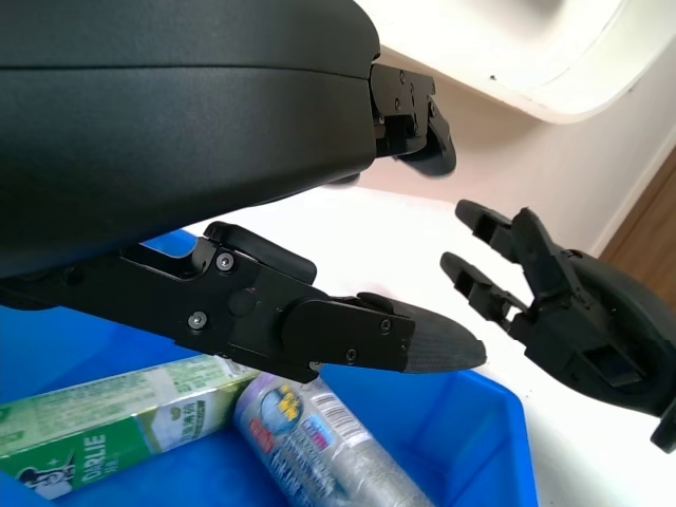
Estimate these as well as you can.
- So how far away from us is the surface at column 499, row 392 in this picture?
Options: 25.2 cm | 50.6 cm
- 25.2 cm
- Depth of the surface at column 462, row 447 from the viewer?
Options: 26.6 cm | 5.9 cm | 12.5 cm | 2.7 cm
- 26.6 cm
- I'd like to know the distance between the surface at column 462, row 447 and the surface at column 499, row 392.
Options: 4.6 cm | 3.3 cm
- 4.6 cm
